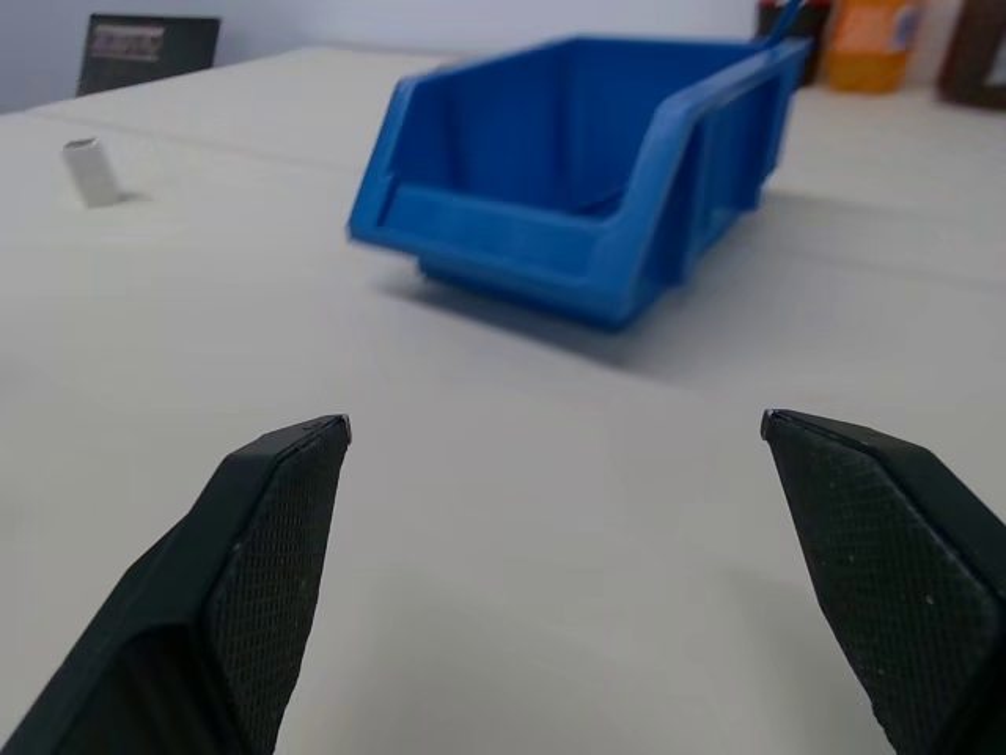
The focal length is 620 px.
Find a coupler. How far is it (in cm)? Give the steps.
Pixel: (93, 172)
Edges: (74, 184), (110, 164)
Apparent size = √((110 - 74)² + (184 - 164)²) = 41 px
True size ≈ 2.3 cm
Depth = focal length · true size / apparent size = 620 · 2.3 / 41 = 34.8 cm
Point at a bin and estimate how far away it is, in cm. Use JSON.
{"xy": [582, 150], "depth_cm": 33.5}
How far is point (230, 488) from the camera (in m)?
0.071
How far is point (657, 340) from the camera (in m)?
0.220
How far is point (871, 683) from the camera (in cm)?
7.3
